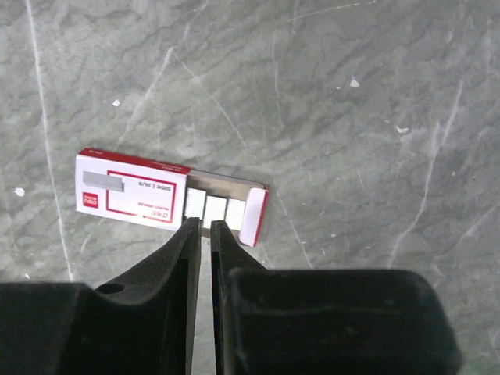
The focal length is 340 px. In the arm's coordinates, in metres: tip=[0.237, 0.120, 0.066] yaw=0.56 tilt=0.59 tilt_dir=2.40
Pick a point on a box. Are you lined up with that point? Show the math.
Box: at (133, 189)
Where the gripper would land: (227, 188)
Offset right in the picture ≈ -0.055 m
Offset up in the picture ≈ 0.000 m
Picture right, in the arm's axes = (cos(yaw), sin(yaw)) = (cos(0.56), sin(0.56)) = (0.847, 0.531)
Picture up, in the arm's axes = (-sin(yaw), cos(yaw)) = (-0.531, 0.847)
Move = offset right × picture right + offset up × picture up = -0.055 × (0.847, 0.531) + 0.000 × (-0.531, 0.847) = (-0.047, -0.029) m
Target = tip + move = (0.237, 0.120) + (-0.047, -0.029) = (0.190, 0.091) m
Distance to move = √((-0.047)² + (-0.029)²) = 0.055 m
Lined up (within 0.02 m)? 0.055 ≥ 0.02, so no
